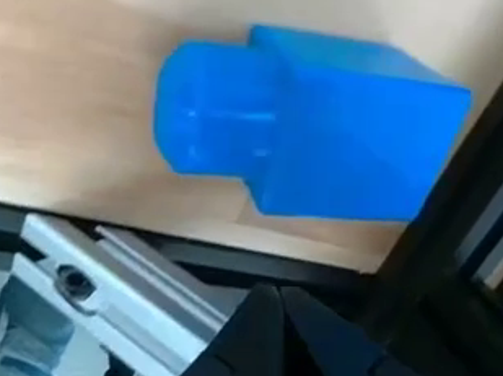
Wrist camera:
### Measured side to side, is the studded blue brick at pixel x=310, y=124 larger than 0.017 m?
Yes.

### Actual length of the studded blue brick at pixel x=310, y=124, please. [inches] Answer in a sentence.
The longest side of the studded blue brick at pixel x=310, y=124 is approximately 2.5 in.

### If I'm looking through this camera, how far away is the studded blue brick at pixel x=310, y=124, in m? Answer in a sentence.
The studded blue brick at pixel x=310, y=124 has a depth from the camera of 0.106 m.

